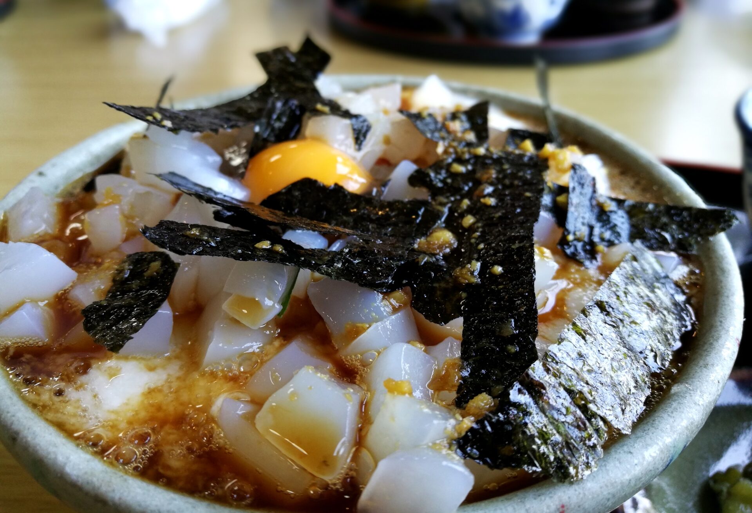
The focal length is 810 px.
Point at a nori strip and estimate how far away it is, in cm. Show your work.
Position in the image: (286, 252)
Edge pixels: (141, 232), (443, 272)
Apparent span = √((443 - 141)² + (272 - 232)²) = 305 px
True span ≈ 7.5 cm
Depth = focal length · true span / apparent span = 810 · 7.5 / 305 = 19.9 cm
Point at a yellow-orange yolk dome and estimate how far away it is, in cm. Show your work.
Position in the image: (301, 166)
Edge pixels: (246, 170), (366, 170)
Apparent span = 366 - 246 = 120 px
True span ≈ 3.7 cm
Depth = focal length · true span / apparent span = 810 · 3.7 / 120 = 25.0 cm
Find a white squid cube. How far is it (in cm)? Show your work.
Position in the image: (179, 162)
Edge pixels: (129, 144), (249, 192)
Apparent span = √((249 - 129)² + (192 - 144)²) = 129 px
True span ≈ 3.8 cm
Depth = focal length · true span / apparent span = 810 · 3.8 / 129 = 23.9 cm
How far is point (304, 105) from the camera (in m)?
0.261
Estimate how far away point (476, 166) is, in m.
0.243
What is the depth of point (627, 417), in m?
0.186
